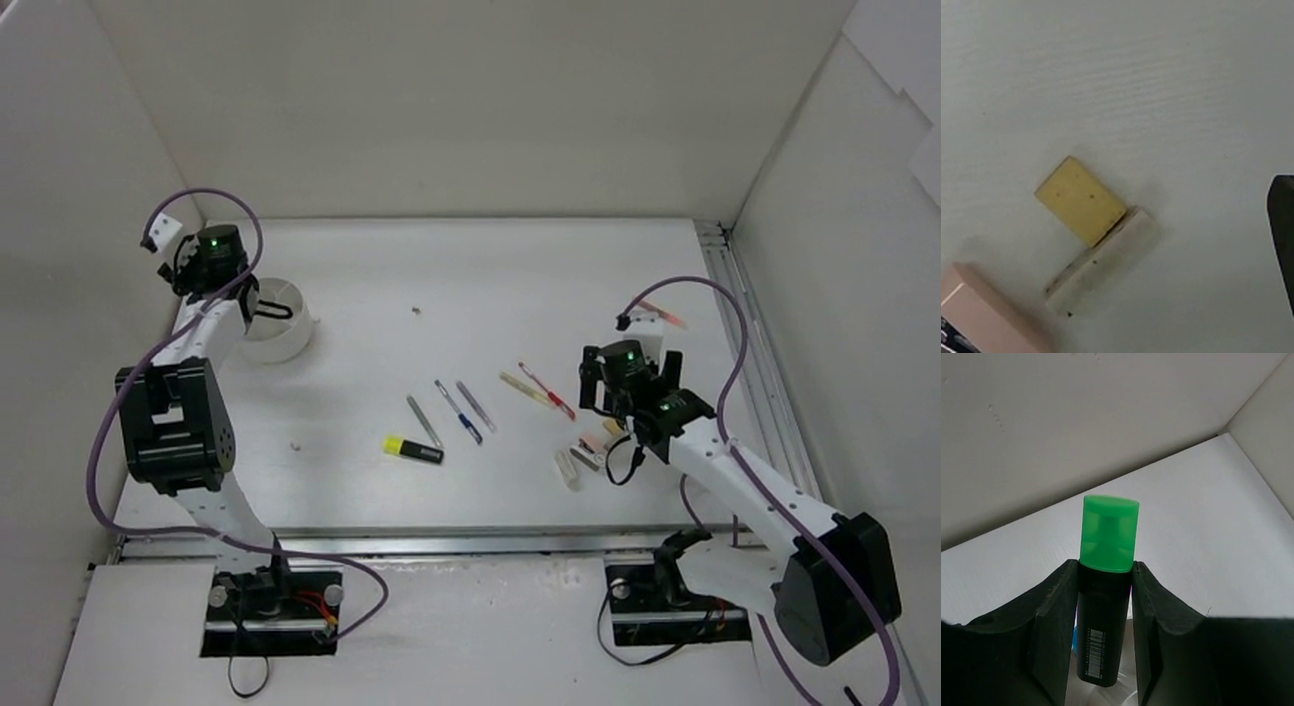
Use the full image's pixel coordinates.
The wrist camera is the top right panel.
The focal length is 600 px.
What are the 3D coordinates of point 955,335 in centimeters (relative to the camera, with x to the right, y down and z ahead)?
(-6.2, 6.0, 23.3)

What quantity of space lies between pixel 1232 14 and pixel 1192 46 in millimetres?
23

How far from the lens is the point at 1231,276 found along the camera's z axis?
26.5 centimetres

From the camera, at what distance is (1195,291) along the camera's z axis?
26.3 centimetres

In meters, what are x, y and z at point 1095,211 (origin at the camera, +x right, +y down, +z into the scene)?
(-0.009, 0.014, 0.243)

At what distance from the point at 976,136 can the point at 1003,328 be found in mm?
76

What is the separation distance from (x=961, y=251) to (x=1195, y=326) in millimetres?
104

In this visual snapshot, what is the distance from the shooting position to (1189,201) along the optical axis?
0.26 meters

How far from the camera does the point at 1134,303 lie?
260mm

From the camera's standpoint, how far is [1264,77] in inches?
10.21

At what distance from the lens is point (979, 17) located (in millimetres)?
240

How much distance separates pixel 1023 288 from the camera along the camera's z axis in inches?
9.95

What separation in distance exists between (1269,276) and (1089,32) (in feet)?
0.43

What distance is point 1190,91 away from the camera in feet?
0.84
